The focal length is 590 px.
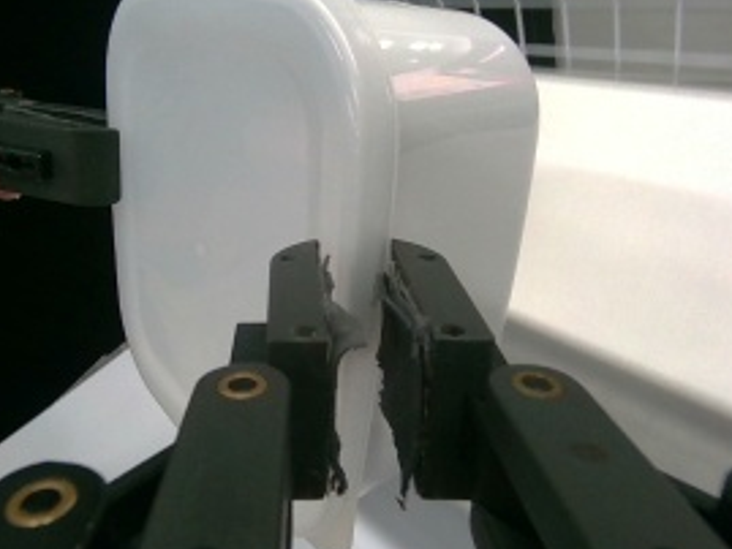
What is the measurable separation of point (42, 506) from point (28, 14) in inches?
35.82

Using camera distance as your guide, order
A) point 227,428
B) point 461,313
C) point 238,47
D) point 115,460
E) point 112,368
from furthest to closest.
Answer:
point 112,368, point 115,460, point 238,47, point 461,313, point 227,428

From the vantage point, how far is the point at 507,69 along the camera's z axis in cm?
15.3

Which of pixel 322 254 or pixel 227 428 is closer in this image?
pixel 227 428

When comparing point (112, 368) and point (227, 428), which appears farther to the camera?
point (112, 368)

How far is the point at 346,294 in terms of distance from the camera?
4.20 inches

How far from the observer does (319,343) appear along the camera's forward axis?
7.5 centimetres

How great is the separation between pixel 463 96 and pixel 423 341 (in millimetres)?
77

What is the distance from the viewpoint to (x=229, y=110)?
0.459 feet

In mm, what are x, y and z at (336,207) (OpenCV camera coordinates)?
(-6, -12, 106)

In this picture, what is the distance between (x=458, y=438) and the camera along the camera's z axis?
0.079 metres

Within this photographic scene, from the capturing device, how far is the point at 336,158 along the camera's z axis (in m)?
0.103

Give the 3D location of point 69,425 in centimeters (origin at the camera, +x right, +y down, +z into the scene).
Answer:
(-26.2, 13.4, 49.9)

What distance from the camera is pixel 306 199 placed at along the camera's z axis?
0.120 meters

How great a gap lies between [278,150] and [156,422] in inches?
16.33

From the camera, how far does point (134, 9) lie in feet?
0.535

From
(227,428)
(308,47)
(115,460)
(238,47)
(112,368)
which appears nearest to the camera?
(227,428)

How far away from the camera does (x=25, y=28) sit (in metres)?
0.763

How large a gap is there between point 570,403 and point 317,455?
0.032m

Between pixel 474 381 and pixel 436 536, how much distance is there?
1.047 ft

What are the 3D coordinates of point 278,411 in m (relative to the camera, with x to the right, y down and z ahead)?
(-0.010, 0.015, 0.065)

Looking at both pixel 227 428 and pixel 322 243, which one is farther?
pixel 322 243

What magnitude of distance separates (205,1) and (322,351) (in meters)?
0.099
